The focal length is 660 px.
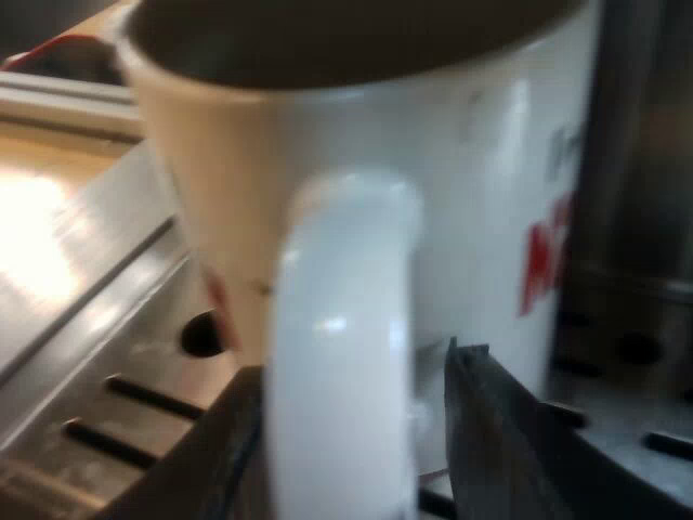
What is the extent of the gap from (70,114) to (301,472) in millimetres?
363

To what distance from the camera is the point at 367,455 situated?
8.8cm

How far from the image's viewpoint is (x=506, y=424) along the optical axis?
9.2cm

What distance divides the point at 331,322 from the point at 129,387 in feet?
0.373

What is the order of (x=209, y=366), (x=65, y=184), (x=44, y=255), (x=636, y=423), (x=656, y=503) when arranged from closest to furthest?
(x=656, y=503) < (x=636, y=423) < (x=209, y=366) < (x=44, y=255) < (x=65, y=184)

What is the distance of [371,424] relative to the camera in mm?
88

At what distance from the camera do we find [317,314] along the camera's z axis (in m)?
0.091

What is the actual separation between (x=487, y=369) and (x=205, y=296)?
0.402ft

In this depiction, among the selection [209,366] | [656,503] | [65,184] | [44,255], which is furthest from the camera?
[65,184]

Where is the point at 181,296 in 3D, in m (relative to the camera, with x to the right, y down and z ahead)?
(-0.056, 0.008, 0.211)

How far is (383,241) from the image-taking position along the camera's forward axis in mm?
101

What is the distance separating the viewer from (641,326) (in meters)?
0.178

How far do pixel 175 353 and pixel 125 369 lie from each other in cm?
1.5

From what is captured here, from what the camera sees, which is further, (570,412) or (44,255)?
(44,255)

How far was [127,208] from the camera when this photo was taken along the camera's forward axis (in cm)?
27.0

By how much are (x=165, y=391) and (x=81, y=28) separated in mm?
492

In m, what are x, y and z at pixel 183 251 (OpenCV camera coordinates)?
(-0.061, -0.007, 0.234)

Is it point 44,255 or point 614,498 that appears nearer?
point 614,498

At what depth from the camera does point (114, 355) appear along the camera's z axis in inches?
7.65

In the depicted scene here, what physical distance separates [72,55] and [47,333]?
1.229ft

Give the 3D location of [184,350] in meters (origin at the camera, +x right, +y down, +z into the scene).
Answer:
(-0.050, 0.023, 0.193)

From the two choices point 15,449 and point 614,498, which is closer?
point 614,498

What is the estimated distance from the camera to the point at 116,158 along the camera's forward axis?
0.371 meters
